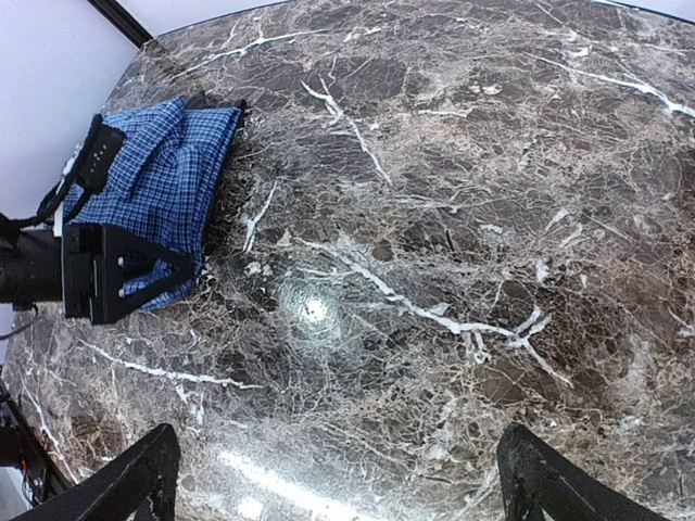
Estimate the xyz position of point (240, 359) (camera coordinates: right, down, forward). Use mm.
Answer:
(-78, 79, 285)

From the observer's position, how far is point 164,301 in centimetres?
31.1

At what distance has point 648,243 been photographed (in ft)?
0.65

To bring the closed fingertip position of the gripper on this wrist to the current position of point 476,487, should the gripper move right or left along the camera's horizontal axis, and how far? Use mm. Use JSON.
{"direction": "right", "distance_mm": 88}

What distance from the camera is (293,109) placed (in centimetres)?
35.2

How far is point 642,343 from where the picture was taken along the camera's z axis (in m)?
0.18

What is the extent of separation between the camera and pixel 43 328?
42.0 cm

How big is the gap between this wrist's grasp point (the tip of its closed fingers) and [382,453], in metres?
0.15

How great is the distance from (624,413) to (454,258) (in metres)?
0.16

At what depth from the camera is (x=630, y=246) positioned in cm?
20.3

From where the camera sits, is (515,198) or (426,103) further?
(426,103)

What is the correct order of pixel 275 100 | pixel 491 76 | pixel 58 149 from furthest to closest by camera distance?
pixel 58 149 → pixel 275 100 → pixel 491 76

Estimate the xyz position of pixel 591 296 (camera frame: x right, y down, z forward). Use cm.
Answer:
(16.8, 2.4, 20.6)

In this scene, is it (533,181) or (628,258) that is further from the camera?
(533,181)

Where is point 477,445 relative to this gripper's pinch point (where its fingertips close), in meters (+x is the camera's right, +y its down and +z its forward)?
(0.088, 0.065, 0.112)

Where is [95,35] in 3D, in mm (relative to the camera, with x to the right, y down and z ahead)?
(-476, -442, 527)

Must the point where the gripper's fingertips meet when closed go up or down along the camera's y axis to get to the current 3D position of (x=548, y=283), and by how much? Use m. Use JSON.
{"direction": "up", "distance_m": 0.037}

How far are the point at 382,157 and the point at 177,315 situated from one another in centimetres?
23.3

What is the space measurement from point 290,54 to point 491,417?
413 mm

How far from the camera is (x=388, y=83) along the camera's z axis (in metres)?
0.32

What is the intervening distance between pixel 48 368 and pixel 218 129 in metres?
0.40

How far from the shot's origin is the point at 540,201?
9.37 inches

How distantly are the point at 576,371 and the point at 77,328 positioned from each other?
51.4 cm

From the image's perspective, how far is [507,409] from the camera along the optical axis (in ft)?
0.68

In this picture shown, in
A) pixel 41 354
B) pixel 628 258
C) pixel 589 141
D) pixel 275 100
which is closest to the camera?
pixel 628 258

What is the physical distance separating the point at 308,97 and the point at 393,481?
0.35 m
